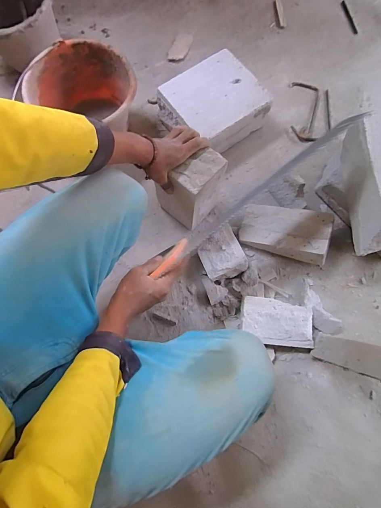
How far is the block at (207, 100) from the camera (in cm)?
75.3
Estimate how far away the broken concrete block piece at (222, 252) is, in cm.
69.1
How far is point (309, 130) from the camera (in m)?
0.806
